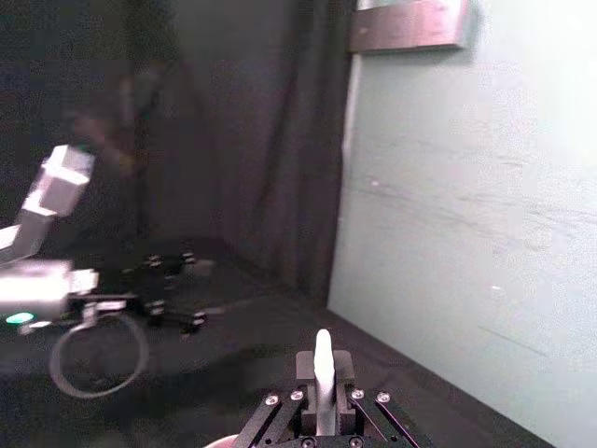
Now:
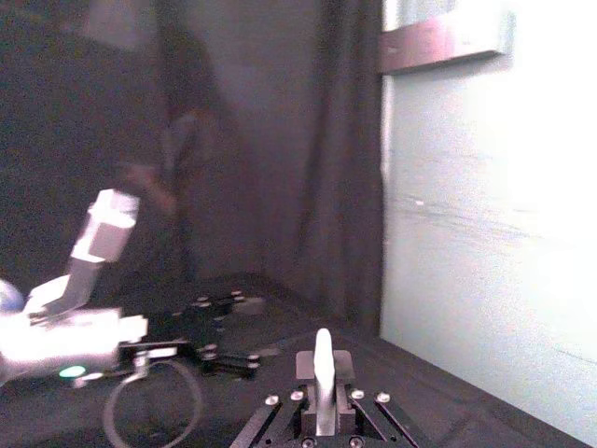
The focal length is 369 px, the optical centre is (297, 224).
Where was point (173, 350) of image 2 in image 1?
[122, 304]
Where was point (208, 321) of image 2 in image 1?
[158, 279]
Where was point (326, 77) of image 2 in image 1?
[297, 48]
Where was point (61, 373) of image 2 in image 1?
[7, 319]
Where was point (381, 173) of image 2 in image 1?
[342, 150]
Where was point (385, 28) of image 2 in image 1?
[359, 7]
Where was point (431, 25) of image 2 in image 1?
[402, 11]
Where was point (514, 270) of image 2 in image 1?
[451, 252]
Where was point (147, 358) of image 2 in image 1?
[95, 310]
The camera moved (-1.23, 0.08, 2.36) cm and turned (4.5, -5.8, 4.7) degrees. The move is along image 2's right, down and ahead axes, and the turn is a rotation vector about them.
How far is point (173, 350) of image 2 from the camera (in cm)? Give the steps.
Match in image 1: (122, 304)
Lens distortion: small
Without the rotation = (122, 304) rotated by (-4.5, 5.8, -4.7) degrees = (171, 343)
Disparity in y = 343 − 350 = -7 px, too small to triangulate
Depth ≈ 35.6 cm
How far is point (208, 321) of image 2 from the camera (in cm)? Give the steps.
Match in image 1: (158, 279)
Lens distortion: small
Without the rotation = (158, 279) rotated by (-4.5, 5.8, -4.7) degrees = (203, 316)
Disparity in x = 203 − 208 = -5 px, too small to triangulate
Depth ≈ 38.5 cm
